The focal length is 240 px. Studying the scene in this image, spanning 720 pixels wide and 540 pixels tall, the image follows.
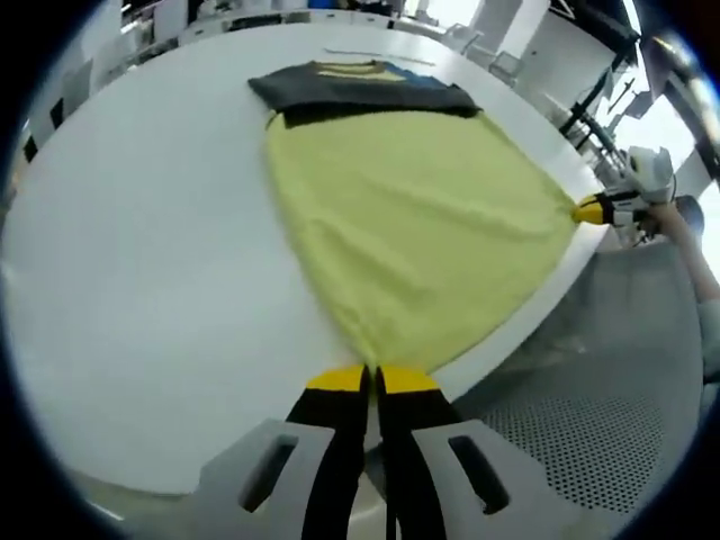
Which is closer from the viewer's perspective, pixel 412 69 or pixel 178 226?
pixel 178 226

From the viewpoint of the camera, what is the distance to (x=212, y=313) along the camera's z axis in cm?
11.4

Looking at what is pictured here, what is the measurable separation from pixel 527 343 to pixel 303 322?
16.7 centimetres

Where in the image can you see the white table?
(135,281)

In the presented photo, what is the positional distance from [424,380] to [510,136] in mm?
416

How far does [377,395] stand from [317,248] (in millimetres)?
92

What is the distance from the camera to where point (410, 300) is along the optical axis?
0.475 ft

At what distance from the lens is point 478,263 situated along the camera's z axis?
171mm

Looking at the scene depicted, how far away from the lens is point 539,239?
0.208m

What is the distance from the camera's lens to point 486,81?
1.732 ft

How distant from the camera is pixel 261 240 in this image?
0.141 meters

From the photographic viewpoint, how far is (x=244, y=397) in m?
0.100

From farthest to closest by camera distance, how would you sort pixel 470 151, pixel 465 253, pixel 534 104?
1. pixel 534 104
2. pixel 470 151
3. pixel 465 253

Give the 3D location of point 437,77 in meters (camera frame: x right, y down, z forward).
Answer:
(0.146, -0.407, 0.384)

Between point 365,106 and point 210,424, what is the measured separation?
324 mm

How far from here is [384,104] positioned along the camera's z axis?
0.239 meters

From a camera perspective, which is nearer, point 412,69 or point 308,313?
point 308,313

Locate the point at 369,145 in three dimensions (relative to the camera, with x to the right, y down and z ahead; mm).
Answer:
(0, -111, 204)
